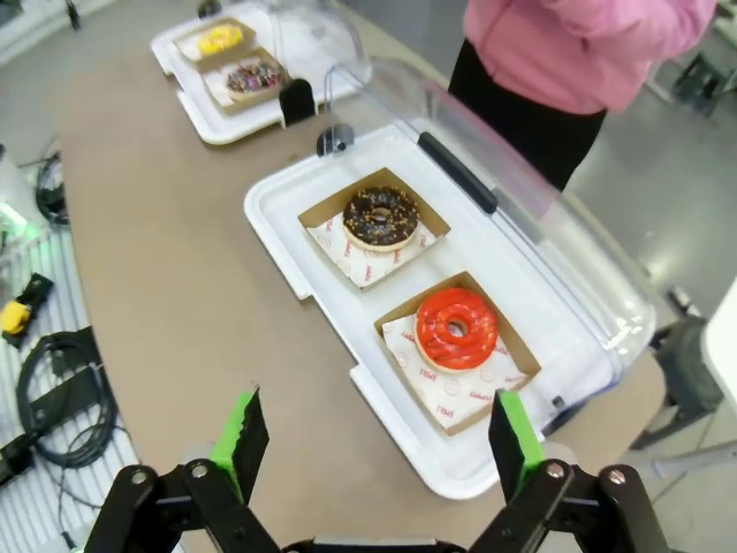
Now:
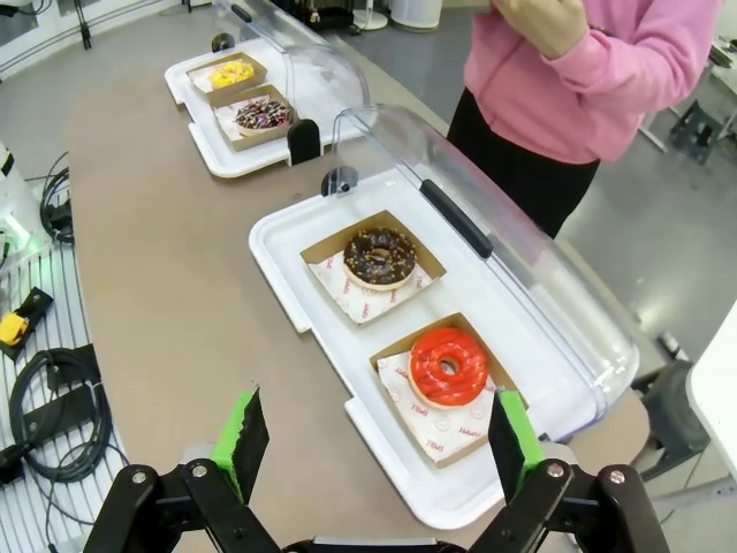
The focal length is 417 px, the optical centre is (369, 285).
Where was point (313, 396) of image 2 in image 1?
[318, 365]
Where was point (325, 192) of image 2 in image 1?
[321, 153]
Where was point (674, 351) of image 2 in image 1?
[685, 306]
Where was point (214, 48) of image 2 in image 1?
[200, 14]
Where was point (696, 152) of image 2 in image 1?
[701, 105]
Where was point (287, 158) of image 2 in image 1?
[280, 120]
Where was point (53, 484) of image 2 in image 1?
[64, 470]
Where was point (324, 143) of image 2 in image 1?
[318, 102]
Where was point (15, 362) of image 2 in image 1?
[19, 350]
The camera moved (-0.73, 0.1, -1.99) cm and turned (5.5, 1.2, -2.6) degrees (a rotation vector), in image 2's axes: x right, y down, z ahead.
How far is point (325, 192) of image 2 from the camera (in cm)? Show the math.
Match in image 1: (321, 153)
Lens distortion: small
With the camera's turn undone = (321, 153) rotated by (-5.5, -1.2, 2.6) degrees = (318, 193)
Parallax in x = 318 - 325 = -7 px, too small to triangulate
Estimated depth ≈ 57.3 cm
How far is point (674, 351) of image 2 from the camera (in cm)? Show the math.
Match in image 1: (685, 306)
Lens distortion: too large to triangulate
Estimated depth ≈ 158.5 cm
